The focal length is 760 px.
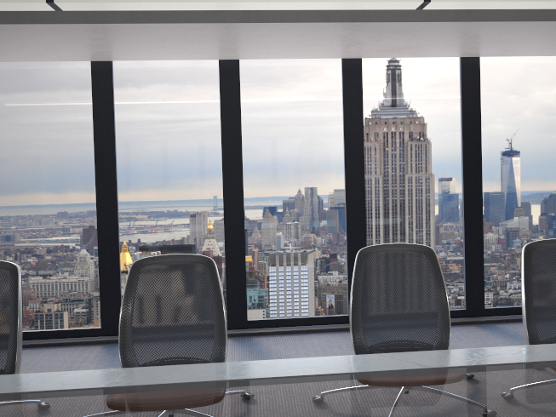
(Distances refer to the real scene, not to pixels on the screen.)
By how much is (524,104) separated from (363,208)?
1880 mm

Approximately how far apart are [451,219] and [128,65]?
3.35 meters

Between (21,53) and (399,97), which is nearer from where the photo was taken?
(21,53)

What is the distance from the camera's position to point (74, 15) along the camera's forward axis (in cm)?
503

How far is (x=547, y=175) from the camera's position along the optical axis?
723 cm

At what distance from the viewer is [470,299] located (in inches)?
285

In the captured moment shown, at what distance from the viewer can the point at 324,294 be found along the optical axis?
719 centimetres

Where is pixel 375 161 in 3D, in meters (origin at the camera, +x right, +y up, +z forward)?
(0.93, 0.45, 7.14)

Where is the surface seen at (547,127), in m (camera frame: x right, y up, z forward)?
(2.64, 0.79, 7.21)

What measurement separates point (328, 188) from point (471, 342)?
192 centimetres

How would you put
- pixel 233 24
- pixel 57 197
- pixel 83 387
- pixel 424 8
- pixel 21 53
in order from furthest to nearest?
pixel 57 197 > pixel 21 53 > pixel 233 24 > pixel 424 8 > pixel 83 387

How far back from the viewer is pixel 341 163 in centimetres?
713

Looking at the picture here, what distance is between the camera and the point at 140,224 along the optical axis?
7.07m

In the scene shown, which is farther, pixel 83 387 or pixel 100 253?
pixel 100 253

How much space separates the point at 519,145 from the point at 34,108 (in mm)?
4561

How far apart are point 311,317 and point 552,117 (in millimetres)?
3049

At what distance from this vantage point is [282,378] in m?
2.95

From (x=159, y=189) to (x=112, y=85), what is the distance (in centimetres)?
103

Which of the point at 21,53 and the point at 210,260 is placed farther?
the point at 21,53

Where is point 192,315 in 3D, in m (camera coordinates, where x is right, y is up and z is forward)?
(-0.39, -0.49, 3.49)

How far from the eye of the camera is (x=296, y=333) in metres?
7.10

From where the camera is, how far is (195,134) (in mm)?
7046

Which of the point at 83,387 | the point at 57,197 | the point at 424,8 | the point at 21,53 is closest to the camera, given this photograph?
the point at 83,387
